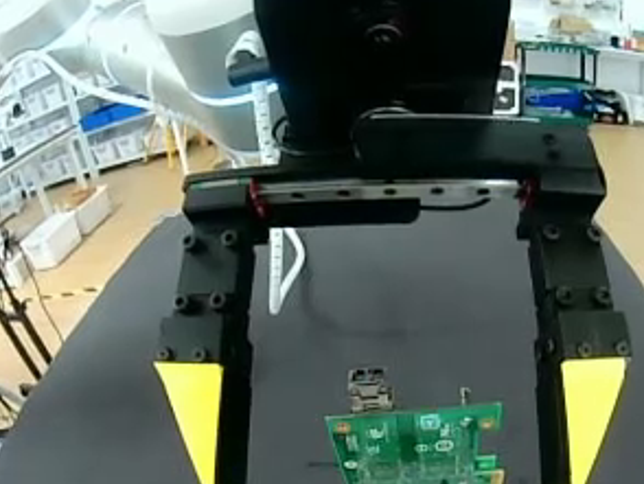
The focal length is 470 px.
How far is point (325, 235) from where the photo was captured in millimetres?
611

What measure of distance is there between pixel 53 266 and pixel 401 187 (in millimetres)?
3198

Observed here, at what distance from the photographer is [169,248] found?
671mm

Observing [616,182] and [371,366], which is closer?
[371,366]

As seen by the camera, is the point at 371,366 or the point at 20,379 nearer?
the point at 371,366

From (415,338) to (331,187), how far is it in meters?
0.28

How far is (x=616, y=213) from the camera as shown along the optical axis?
6.844 ft

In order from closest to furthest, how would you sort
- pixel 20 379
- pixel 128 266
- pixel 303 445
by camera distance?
pixel 303 445, pixel 128 266, pixel 20 379

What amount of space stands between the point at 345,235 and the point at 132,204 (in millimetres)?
3181

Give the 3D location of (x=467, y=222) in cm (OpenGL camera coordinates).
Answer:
(18.6, 2.9, -58.2)

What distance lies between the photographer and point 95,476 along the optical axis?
1.066ft

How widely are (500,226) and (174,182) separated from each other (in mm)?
3391

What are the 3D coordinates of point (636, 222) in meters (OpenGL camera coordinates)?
(1.577, 0.176, -1.984)

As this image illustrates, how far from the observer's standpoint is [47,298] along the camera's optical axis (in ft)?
7.81

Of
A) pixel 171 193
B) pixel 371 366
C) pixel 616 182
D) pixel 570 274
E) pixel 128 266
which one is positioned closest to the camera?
pixel 570 274

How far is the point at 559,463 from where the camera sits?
3.83 inches

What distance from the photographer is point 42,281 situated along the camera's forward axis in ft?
8.62

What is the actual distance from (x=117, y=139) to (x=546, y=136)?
488.3 centimetres

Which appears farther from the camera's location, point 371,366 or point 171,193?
point 171,193

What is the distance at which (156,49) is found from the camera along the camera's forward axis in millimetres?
375

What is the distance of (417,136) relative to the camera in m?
0.14

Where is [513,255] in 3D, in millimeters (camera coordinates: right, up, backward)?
(217, -10, -498)

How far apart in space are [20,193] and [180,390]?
5614 mm
